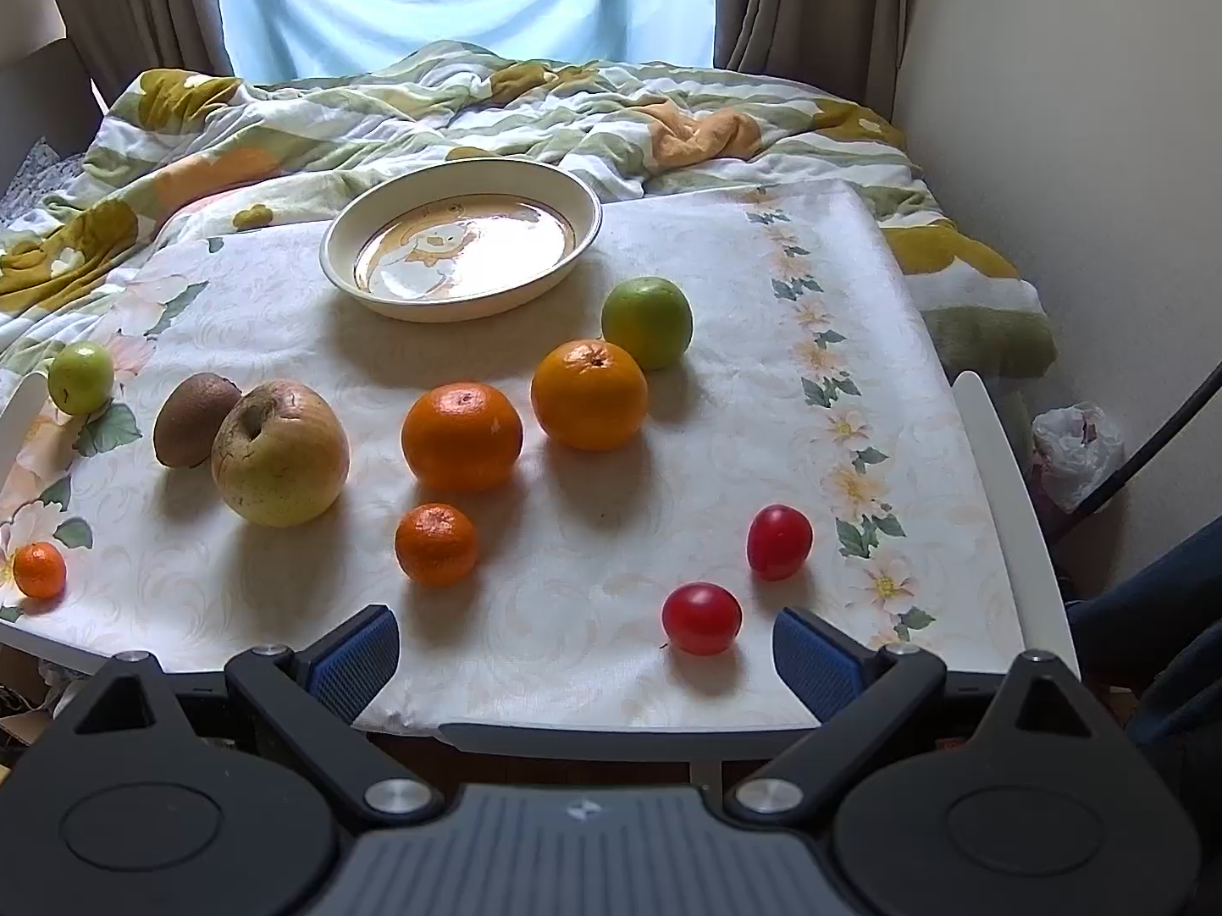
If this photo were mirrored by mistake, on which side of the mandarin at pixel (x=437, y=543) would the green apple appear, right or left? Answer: left
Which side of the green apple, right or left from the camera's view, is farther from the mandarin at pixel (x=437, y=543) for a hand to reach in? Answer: right
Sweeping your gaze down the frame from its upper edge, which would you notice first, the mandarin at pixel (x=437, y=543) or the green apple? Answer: the green apple
